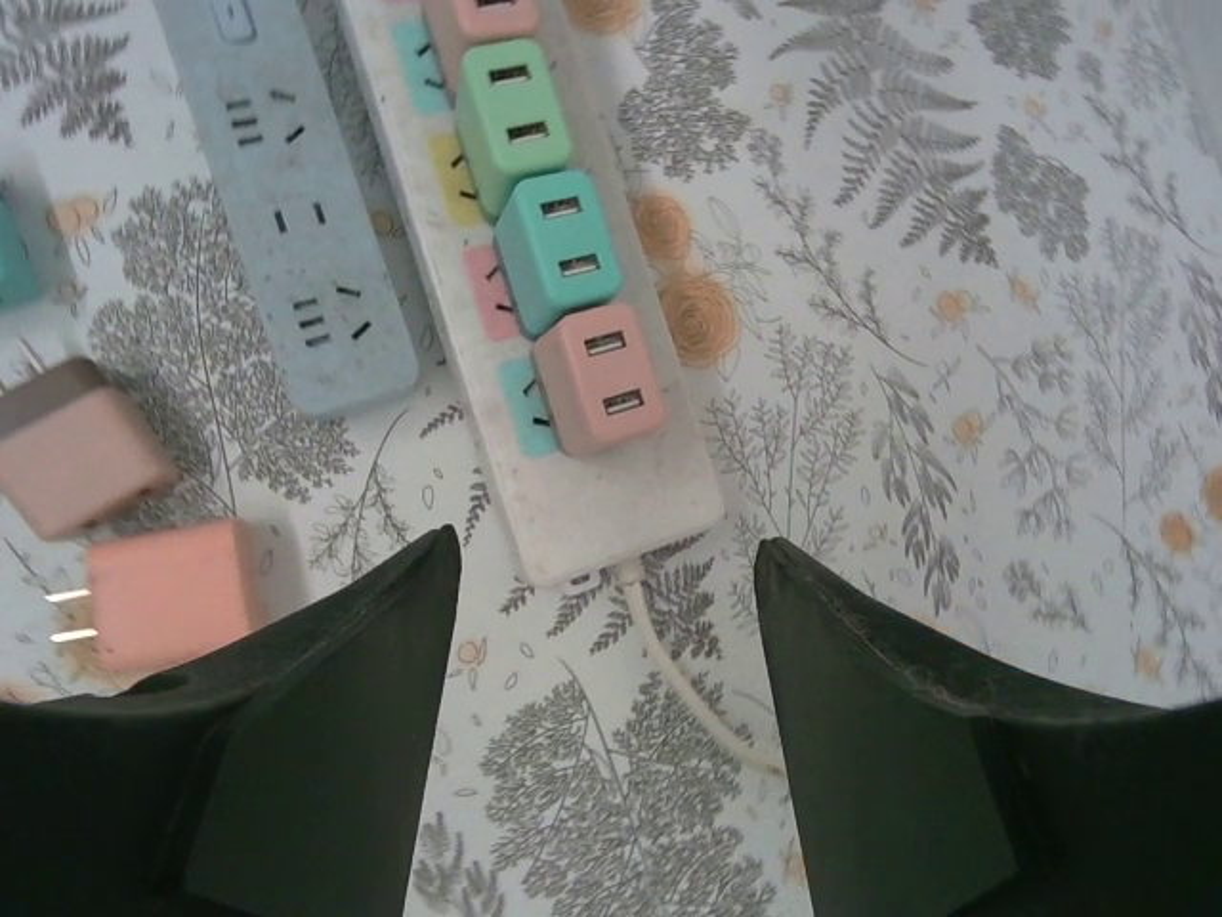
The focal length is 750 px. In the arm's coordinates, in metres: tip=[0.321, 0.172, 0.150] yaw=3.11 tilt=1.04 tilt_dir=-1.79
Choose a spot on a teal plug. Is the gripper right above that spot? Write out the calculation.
Teal plug: pixel (554, 234)
Spot straight below the gripper: (515, 556)
Offset right in the picture ≈ 0.001 m
Offset up in the picture ≈ 0.094 m
Picture right, in the arm's axes = (cos(yaw), sin(yaw)) = (cos(3.11), sin(3.11)) = (-1.000, 0.032)
Picture up, in the arm's axes = (-sin(yaw), cos(yaw)) = (-0.032, -1.000)
Move = offset right × picture right + offset up × picture up = 0.001 × (-1.000, 0.032) + 0.094 × (-0.032, -1.000) = (-0.004, -0.094) m
New position = tip + move = (0.321, 0.172) + (-0.004, -0.094) = (0.317, 0.078) m
Length of the move = √((-0.004)² + (-0.094)²) = 0.094 m
Lined up (within 0.02 m)? 0.094 ≥ 0.02, so no
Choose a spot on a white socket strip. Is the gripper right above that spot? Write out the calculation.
White socket strip: pixel (579, 514)
Spot straight below the gripper: (515, 556)
Offset right in the picture ≈ 0.022 m
Offset up in the picture ≈ 0.015 m
Picture right, in the arm's axes = (cos(yaw), sin(yaw)) = (cos(3.11), sin(3.11)) = (-1.000, 0.032)
Picture up, in the arm's axes = (-sin(yaw), cos(yaw)) = (-0.032, -1.000)
Move = offset right × picture right + offset up × picture up = 0.022 × (-1.000, 0.032) + 0.015 × (-0.032, -1.000) = (-0.022, -0.014) m
New position = tip + move = (0.321, 0.172) + (-0.022, -0.014) = (0.299, 0.158) m
Length of the move = √((-0.022)² + (-0.014)²) = 0.026 m
Lined up (within 0.02 m)? 0.026 ≥ 0.02, so no
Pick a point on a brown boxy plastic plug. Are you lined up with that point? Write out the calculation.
Brown boxy plastic plug: pixel (83, 457)
Spot straight below the gripper: (515, 556)
Offset right in the picture ≈ -0.132 m
Offset up in the picture ≈ 0.030 m
Picture right, in the arm's axes = (cos(yaw), sin(yaw)) = (cos(3.11), sin(3.11)) = (-1.000, 0.032)
Picture up, in the arm's axes = (-sin(yaw), cos(yaw)) = (-0.032, -1.000)
Move = offset right × picture right + offset up × picture up = -0.132 × (-1.000, 0.032) + 0.030 × (-0.032, -1.000) = (0.131, -0.034) m
New position = tip + move = (0.321, 0.172) + (0.131, -0.034) = (0.452, 0.138) m
Length of the move = √(0.131² + (-0.034)²) = 0.135 m
Lined up (within 0.02 m)? 0.135 ≥ 0.02, so no
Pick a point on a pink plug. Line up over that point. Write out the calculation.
Pink plug: pixel (172, 593)
Spot straight below the gripper: (515, 556)
Offset right in the picture ≈ -0.105 m
Offset up in the picture ≈ -0.011 m
Picture right, in the arm's axes = (cos(yaw), sin(yaw)) = (cos(3.11), sin(3.11)) = (-1.000, 0.032)
Picture up, in the arm's axes = (-sin(yaw), cos(yaw)) = (-0.032, -1.000)
Move = offset right × picture right + offset up × picture up = -0.105 × (-1.000, 0.032) + (-0.011) × (-0.032, -1.000) = (0.105, 0.008) m
New position = tip + move = (0.321, 0.172) + (0.105, 0.008) = (0.426, 0.180) m
Length of the move = √(0.105² + 0.008²) = 0.105 m
Lined up before moving (within 0.02 m)? 0.105 ≥ 0.02, so no
